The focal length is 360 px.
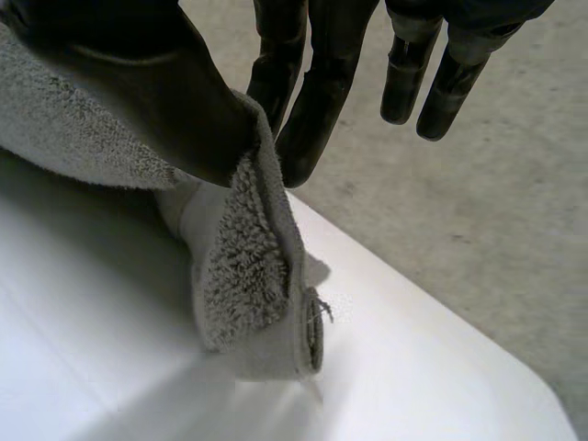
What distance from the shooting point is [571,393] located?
0.555 m

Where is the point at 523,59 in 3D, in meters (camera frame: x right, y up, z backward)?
(0.353, 0.241, -0.544)

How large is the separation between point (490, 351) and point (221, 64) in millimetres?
730

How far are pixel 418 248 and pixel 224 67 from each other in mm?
535

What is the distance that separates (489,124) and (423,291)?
293mm

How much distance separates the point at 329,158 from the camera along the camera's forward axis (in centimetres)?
68.6

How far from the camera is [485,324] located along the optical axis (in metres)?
0.597

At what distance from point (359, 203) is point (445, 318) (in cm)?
24.1

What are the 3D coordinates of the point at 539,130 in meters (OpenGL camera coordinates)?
(0.377, 0.131, -0.544)

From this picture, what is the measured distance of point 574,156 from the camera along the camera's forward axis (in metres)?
0.528

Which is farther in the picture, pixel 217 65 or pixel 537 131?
pixel 217 65

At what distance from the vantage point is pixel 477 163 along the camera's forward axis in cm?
58.2

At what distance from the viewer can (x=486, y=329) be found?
1.958ft

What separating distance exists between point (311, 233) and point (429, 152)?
244mm

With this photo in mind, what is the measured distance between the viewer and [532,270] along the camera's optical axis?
56.4 cm

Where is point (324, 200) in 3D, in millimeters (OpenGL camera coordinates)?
(65, 32, -696)

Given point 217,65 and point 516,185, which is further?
point 217,65

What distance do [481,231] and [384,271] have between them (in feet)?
0.557

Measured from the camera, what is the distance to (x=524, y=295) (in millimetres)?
571

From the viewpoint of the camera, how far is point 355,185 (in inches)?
26.36
